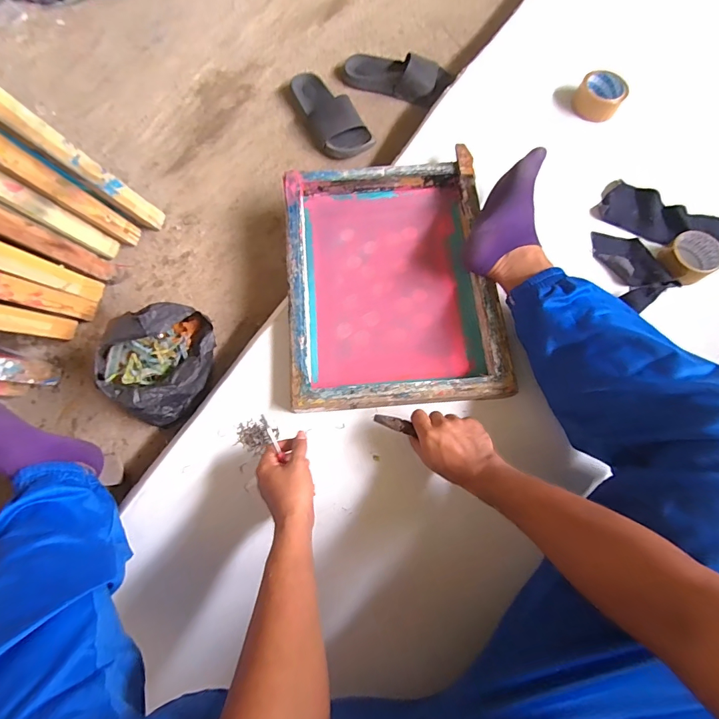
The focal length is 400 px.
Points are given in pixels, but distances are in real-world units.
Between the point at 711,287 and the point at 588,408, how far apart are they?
1.714ft

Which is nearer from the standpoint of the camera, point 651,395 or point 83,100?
point 651,395

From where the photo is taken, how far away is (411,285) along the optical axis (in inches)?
27.97

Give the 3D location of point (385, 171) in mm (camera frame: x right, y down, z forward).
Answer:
(48, -355, 747)

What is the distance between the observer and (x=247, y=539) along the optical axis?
60.6 centimetres

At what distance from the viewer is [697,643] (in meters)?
0.292

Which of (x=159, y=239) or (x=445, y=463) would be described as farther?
(x=159, y=239)

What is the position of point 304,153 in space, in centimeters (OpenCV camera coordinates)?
(-12.2, -45.6, 87.7)

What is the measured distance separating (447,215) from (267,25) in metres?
0.757

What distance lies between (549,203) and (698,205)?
617mm

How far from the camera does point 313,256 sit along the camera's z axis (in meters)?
0.735

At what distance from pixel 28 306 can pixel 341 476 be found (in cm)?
56.7

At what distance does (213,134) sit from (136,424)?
66.4 cm

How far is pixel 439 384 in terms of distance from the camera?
2.040 ft

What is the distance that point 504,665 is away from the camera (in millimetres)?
443

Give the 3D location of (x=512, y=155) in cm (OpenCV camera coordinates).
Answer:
(31.5, -41.9, 81.6)

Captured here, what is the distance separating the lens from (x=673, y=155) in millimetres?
1013

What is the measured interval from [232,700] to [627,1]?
1432 millimetres

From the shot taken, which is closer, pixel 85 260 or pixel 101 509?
pixel 101 509

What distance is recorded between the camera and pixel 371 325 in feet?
2.269

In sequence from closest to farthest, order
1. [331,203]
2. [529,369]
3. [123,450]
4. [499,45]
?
[529,369], [123,450], [331,203], [499,45]

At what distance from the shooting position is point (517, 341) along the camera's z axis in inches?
25.13

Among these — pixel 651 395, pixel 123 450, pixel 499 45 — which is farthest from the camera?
pixel 499 45
